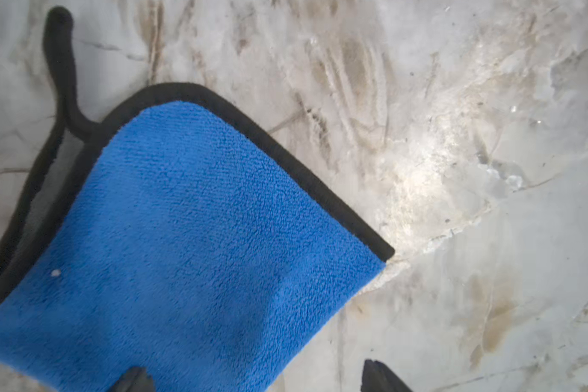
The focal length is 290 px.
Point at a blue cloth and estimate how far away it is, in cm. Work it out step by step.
Location: (204, 261)
Edges: (68, 213), (280, 371)
Span in the image = sqrt((280 - 68)**2 + (371 - 213)**2) = 264 px
Physical span ~ 13.2 cm
Distance = focal length * physical span / span in the image = 290 * 13.2 / 264 = 14.5 cm
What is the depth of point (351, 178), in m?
0.15
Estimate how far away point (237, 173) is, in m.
0.14
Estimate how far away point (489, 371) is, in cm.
17.6
